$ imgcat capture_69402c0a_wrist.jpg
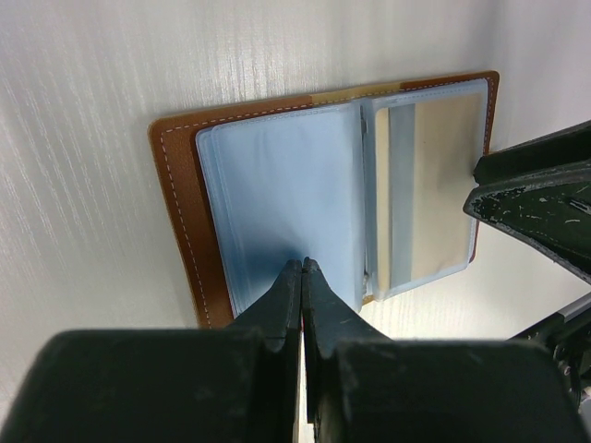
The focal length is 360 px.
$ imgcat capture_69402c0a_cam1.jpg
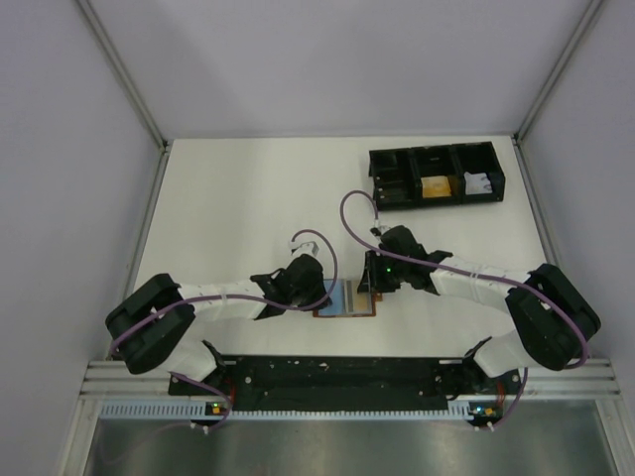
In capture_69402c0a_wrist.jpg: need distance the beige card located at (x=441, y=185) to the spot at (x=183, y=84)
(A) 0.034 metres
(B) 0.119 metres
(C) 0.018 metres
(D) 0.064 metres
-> (B)
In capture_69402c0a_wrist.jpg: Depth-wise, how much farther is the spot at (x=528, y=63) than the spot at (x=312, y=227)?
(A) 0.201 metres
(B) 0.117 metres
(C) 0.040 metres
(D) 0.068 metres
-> (C)
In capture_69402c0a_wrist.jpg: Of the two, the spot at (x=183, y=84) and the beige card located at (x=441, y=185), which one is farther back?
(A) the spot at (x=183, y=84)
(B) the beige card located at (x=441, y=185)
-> (B)
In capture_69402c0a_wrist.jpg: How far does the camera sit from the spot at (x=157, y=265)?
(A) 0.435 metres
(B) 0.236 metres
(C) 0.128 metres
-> (C)
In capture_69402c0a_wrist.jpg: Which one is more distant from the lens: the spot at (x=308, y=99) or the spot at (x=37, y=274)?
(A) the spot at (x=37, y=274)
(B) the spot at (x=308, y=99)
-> (B)
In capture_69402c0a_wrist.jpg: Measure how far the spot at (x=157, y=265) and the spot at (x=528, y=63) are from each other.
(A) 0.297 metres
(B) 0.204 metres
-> (B)
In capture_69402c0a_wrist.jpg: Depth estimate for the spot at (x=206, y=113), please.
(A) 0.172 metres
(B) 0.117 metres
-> (B)
